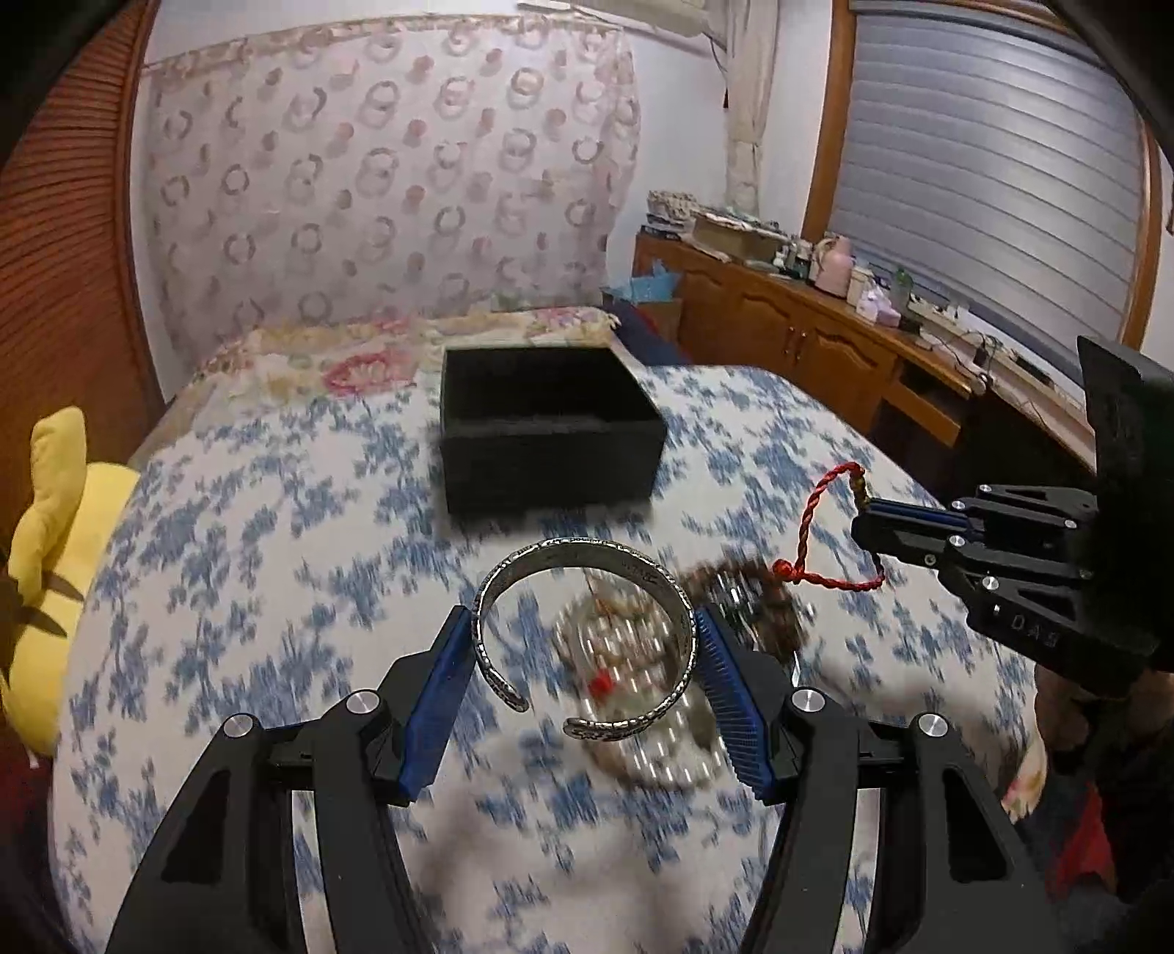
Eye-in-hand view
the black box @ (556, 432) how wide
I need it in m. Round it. 0.12 metres
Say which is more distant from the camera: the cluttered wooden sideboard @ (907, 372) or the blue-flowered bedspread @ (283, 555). The cluttered wooden sideboard
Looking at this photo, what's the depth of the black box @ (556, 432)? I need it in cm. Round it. 24 centimetres
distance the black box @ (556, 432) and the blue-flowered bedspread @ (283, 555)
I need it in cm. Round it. 17 centimetres
